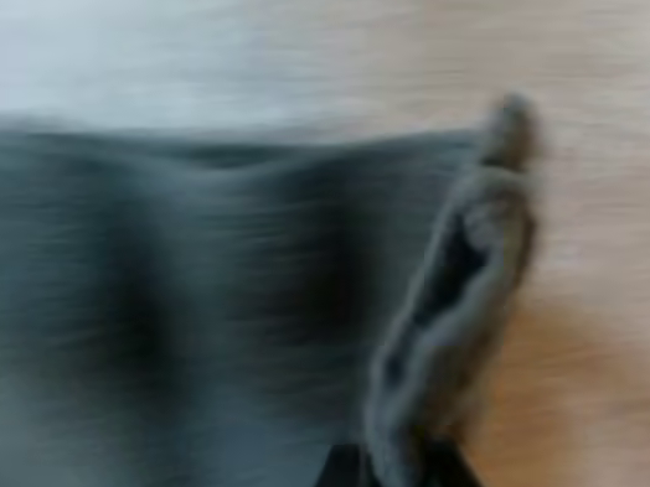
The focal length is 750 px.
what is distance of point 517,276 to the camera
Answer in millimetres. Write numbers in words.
One hundred fifty-four millimetres
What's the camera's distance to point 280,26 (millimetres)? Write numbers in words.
One hundred sixty-four millimetres
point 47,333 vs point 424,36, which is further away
Point 424,36
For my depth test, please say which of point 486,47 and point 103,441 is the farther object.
Point 486,47
